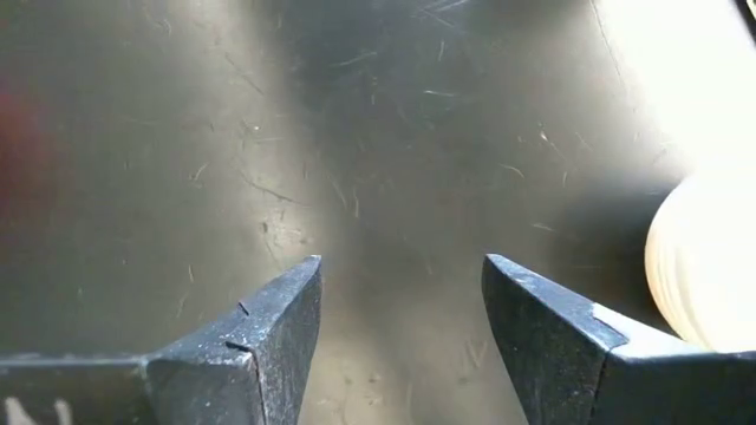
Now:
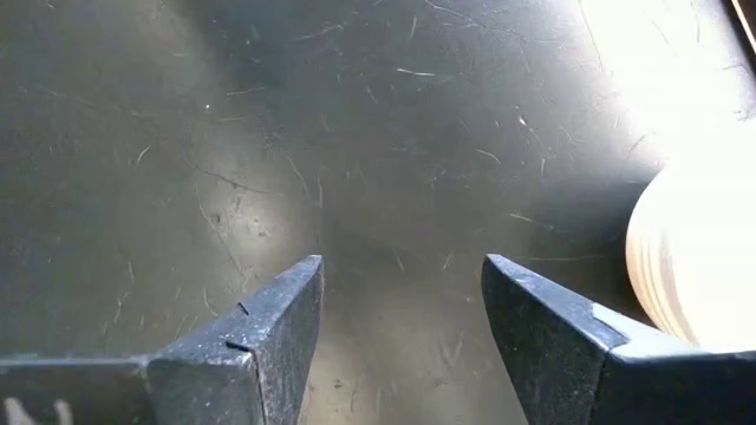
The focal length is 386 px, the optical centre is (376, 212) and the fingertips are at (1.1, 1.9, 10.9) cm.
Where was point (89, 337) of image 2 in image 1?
[151, 334]
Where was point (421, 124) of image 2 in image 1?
[448, 141]
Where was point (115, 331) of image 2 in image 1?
[176, 327]
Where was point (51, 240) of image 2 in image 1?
[118, 244]
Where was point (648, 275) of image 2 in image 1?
[665, 282]
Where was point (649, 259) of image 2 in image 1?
[665, 267]
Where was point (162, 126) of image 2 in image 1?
[218, 146]
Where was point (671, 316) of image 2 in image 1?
[686, 321]
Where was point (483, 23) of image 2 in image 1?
[507, 45]
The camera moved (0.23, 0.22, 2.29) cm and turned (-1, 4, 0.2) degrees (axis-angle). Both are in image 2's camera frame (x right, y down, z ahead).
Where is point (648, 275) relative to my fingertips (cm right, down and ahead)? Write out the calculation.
In image 1: (665, 282)
Lens distortion: small
Corrected for the turn = (665, 282) rotated by (1, -4, -0.2) degrees = (624, 271)
Disparity in x = 624 - 648 = -24 px
Pixels from centre = 624 - 376 = 248 px
Depth = (focal length * move right - pixels from centre * move ahead) / disparity = (386 * 0.23 - 248 * 2.29) / (-24) = (88.78 - 567.92) / (-24) = -479.14 / (-24) = 20.0 cm
Right of the camera ≈ 14.3 cm
Down from the camera ≈ 3.3 cm
Offset = (right, down, depth) - fingertips = (14.3, 3.3, 20.0) - (1.1, 1.9, 10.9) = (13.2, 1.4, 9.1) cm
Would closing now pinch that exact spot? no
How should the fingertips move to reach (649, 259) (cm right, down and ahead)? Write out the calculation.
In image 1: (665, 267)
Lens distortion: small
Corrected for the turn = (665, 267) rotated by (1, -4, -0.2) degrees = (625, 257)
Disparity in x = 625 - 649 = -24 px
Pixels from centre = 625 - 376 = 249 px
Depth = (focal length * move right - pixels from centre * move ahead) / disparity = (386 * 0.23 - 249 * 2.29) / (-24) = (88.78 - 570.21) / (-24) = -481.43 / (-24) = 20.1 cm
Right of the camera ≈ 14.4 cm
Down from the camera ≈ 2.4 cm
Offset = (right, down, depth) - fingertips = (14.4, 2.4, 20.1) - (1.1, 1.9, 10.9) = (13.3, 0.5, 9.2) cm
Would closing now pinch that exact spot? no
